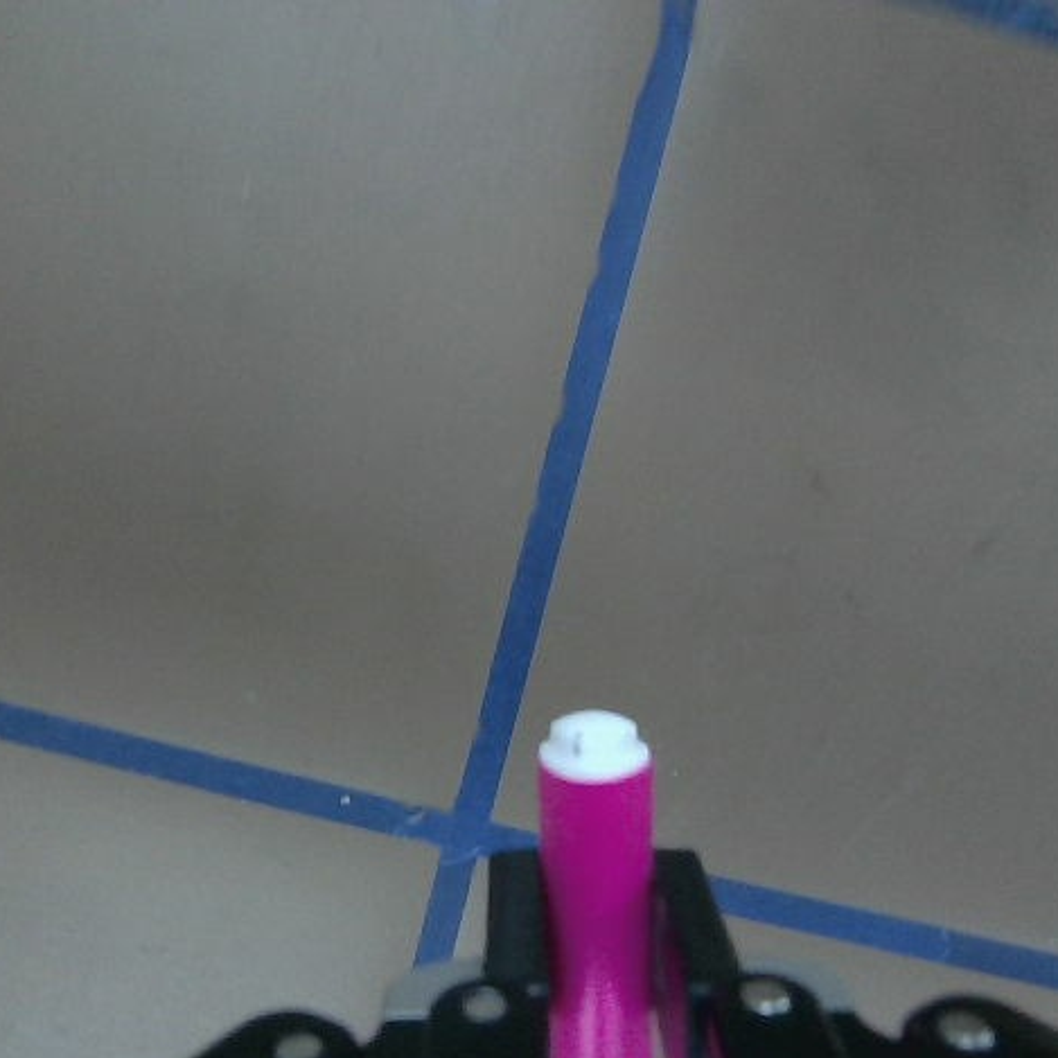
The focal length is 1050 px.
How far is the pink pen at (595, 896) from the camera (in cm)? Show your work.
Physical span ≈ 1.4 cm
Opposite edges: (549, 896), (648, 896)
Span in the image = 648 - 549 = 99 px
Depth = focal length · physical span / span in the image = 1050 · 1.4 / 99 = 14.8 cm
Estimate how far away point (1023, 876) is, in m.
0.286
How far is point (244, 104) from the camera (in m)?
0.264
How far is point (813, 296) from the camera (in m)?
0.271
